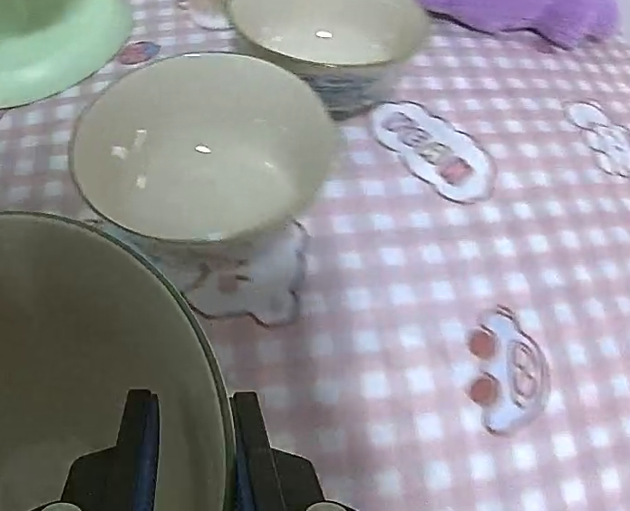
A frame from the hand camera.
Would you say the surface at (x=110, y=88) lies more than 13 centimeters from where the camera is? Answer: Yes
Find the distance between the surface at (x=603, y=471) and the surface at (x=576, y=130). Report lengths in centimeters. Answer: 24.5 centimeters
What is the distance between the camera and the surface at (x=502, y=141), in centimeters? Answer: 36.8 centimeters
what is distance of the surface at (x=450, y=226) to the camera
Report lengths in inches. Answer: 12.8 inches
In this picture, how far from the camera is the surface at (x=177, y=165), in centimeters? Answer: 29.5 centimeters
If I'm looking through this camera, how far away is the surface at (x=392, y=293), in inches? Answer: 11.7 inches
